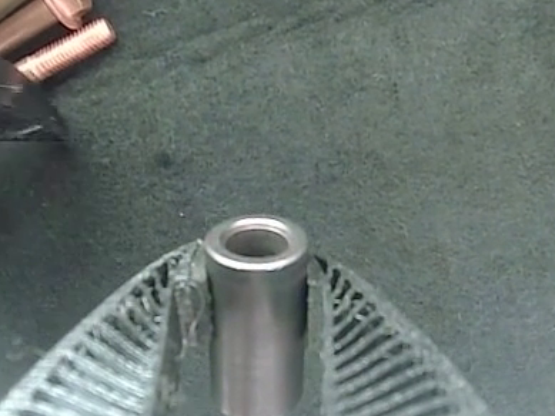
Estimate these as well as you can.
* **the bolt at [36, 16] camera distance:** 22.4cm.
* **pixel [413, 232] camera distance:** 21.4cm.
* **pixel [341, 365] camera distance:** 9.9cm.
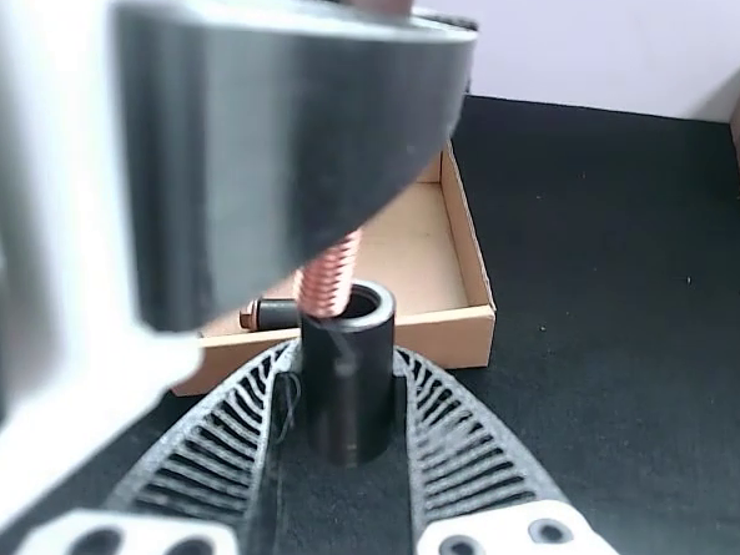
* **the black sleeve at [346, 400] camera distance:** 11.5cm.
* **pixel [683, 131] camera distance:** 40.1cm.
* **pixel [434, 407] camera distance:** 10.7cm.
